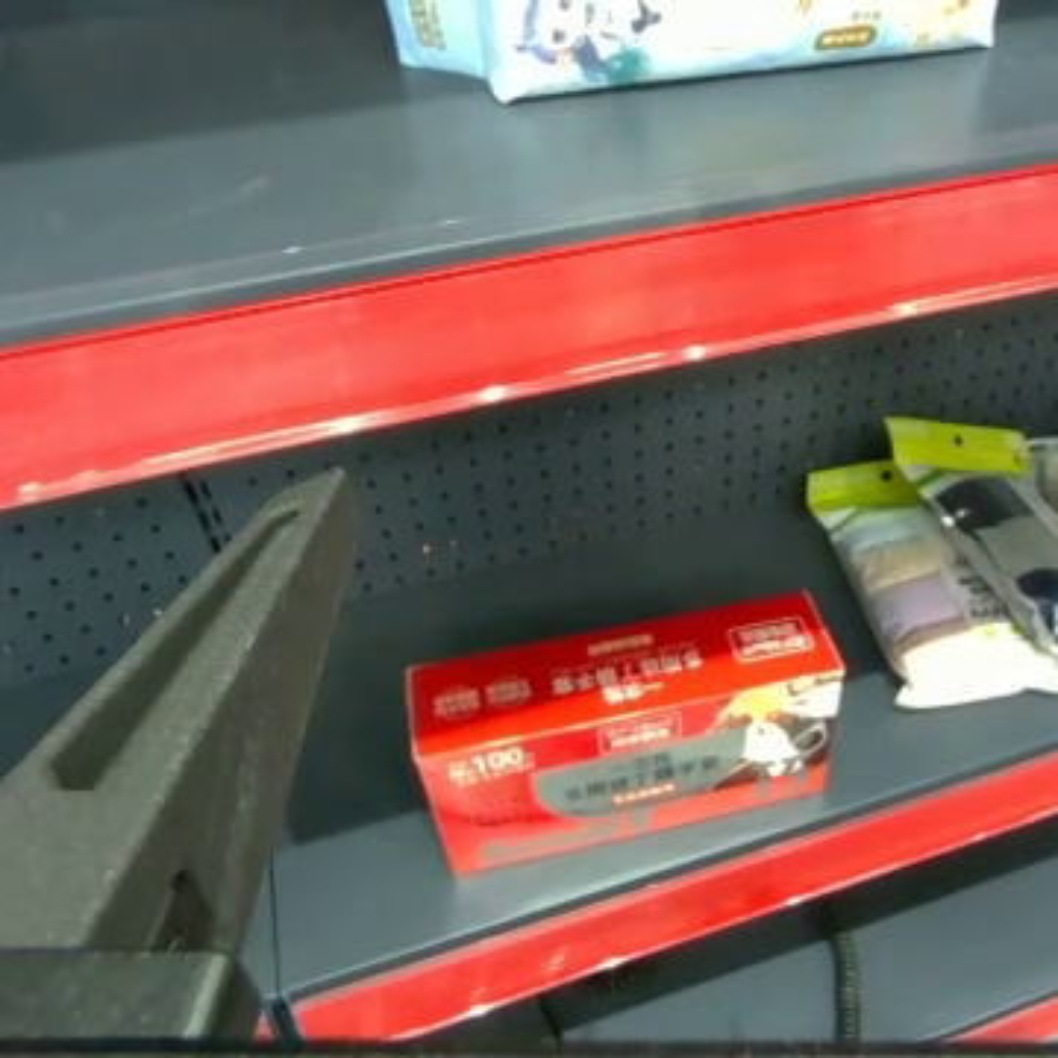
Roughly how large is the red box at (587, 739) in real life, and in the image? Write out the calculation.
Actual size ≈ 22.8 cm
Edges: (420, 773), (838, 689)
Apparent size = √((838 − 420)² + (773 − 689)²) = 426 px
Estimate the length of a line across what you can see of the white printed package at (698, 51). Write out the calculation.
Actual size ≈ 21.7 cm
Edges: (398, 51), (936, 51)
Apparent size = 936 − 398 = 538 px
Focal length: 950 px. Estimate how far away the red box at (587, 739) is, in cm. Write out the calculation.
Distance = focal length × actual size ÷ apparent size = 950 × 22.8 ÷ 426 = 50.8 cm
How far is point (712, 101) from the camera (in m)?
0.35
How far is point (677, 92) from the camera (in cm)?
35.4
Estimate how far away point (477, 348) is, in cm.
27.1
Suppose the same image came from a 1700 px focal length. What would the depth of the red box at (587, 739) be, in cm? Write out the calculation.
Distance = focal length × actual size ÷ apparent size = 1700 × 22.8 ÷ 426 = 91.0 cm
